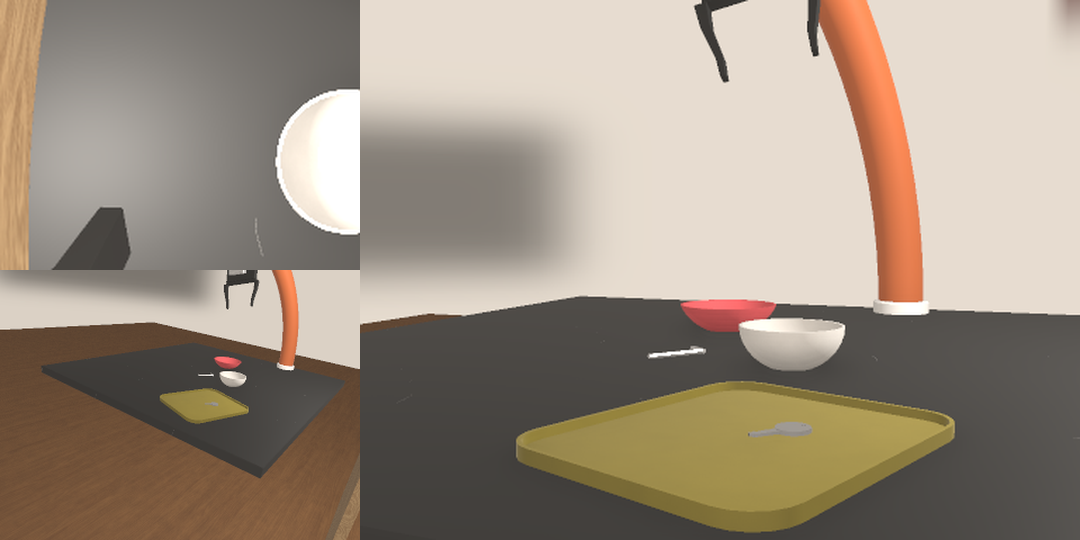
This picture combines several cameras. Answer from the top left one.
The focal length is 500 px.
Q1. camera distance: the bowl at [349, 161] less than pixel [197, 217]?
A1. Yep

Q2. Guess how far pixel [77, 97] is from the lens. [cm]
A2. About 50.2cm

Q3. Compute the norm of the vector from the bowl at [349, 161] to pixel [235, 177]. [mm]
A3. About 101mm

